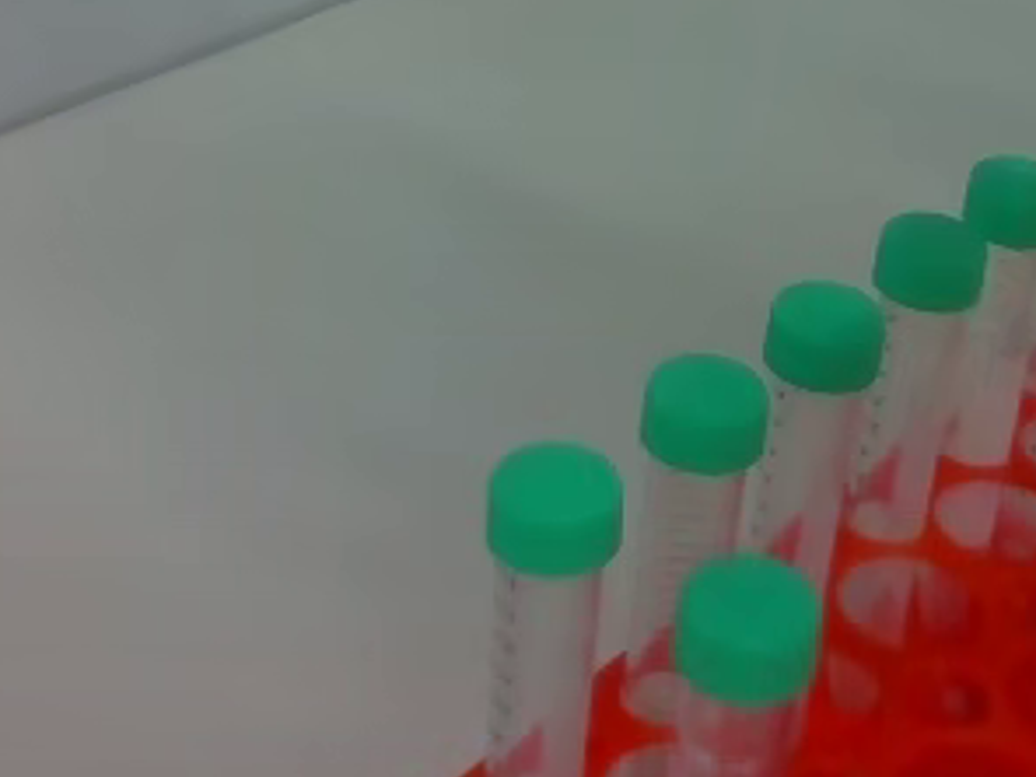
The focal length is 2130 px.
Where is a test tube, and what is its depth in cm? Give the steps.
Pixel: (747, 642)
Opposite edges: (675, 754), (786, 762)
Size in pixels = sqrt((786 - 675)^2 + (762 - 754)^2) = 111 px
Real size ≈ 1.6 cm
Distance = focal length * real size / size in pixels = 2130 * 1.6 / 111 = 30.7 cm
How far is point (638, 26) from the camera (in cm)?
77.1
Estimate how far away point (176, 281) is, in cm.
58.7
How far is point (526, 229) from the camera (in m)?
0.632
